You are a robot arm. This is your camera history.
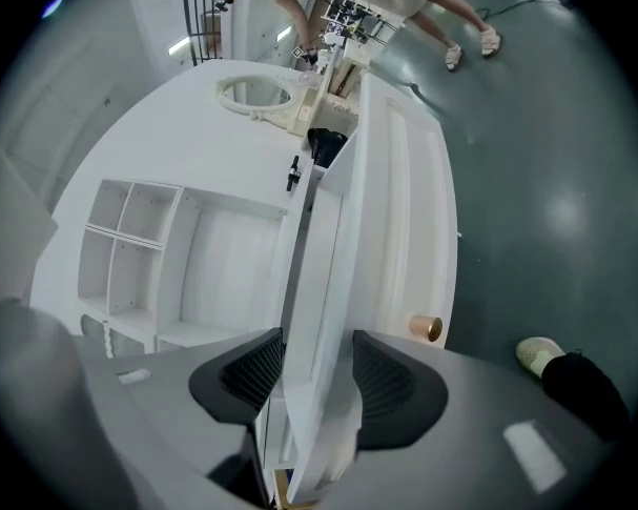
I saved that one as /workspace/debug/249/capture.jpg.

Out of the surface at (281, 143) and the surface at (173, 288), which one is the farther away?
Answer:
The surface at (281, 143).
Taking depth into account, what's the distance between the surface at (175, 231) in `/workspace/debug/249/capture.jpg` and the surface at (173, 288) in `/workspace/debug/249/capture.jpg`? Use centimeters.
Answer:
29 cm.
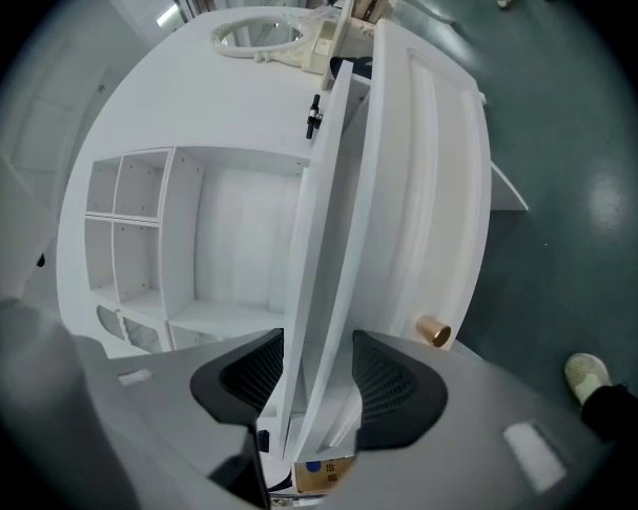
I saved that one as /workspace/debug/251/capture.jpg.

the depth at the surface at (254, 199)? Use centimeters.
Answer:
69 cm.
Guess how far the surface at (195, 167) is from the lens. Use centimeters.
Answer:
54 cm.
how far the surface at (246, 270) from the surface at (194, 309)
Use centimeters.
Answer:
32 cm.
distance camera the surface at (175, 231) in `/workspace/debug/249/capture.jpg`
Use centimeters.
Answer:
58 cm.
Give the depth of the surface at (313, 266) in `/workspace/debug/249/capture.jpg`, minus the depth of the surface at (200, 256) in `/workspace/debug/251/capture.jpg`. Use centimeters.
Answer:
-32 cm.
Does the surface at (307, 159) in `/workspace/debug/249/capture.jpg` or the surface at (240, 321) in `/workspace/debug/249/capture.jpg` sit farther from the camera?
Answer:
The surface at (307, 159) in `/workspace/debug/249/capture.jpg`.
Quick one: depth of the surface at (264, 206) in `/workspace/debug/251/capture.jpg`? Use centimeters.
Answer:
70 cm.
